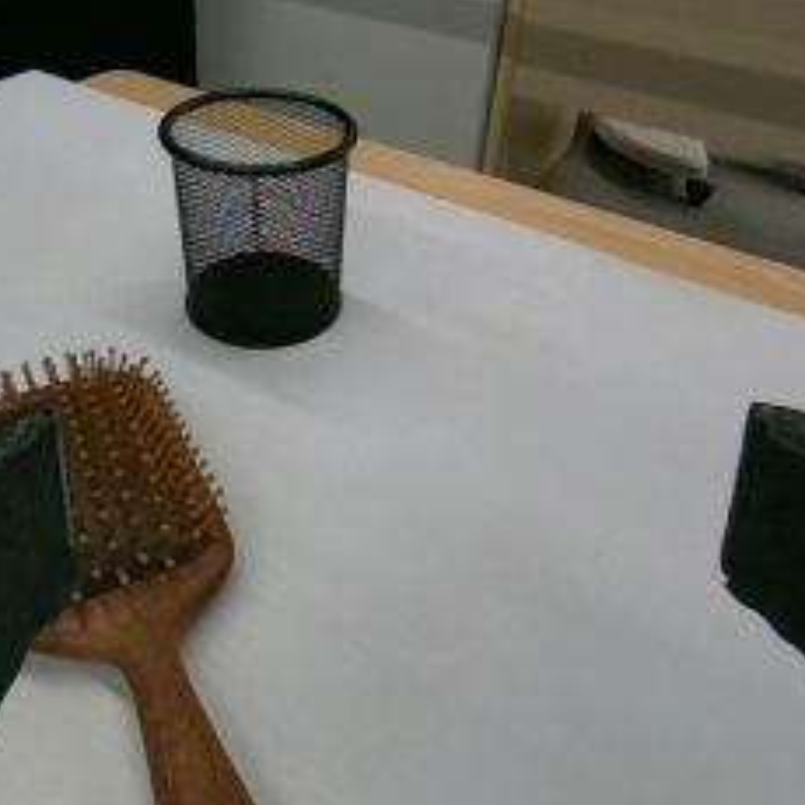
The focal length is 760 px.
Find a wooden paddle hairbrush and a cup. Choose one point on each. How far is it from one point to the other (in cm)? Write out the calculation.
Wooden paddle hairbrush: at (152, 537), depth ≈ 26.2 cm
Cup: at (260, 141), depth ≈ 37.4 cm
Gap across the image ≈ 17.5 cm
Depth gap = 37.4 - 26.2 = 11.2 cm
Distance = √(gap across the image² + depth gap²) = √(17.5² + 11.2²) = 20.8 cm
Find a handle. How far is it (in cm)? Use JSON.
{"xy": [190, 771], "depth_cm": 20.8}
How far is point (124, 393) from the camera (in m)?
0.32
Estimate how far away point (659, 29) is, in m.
1.30
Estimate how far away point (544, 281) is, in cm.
43.3
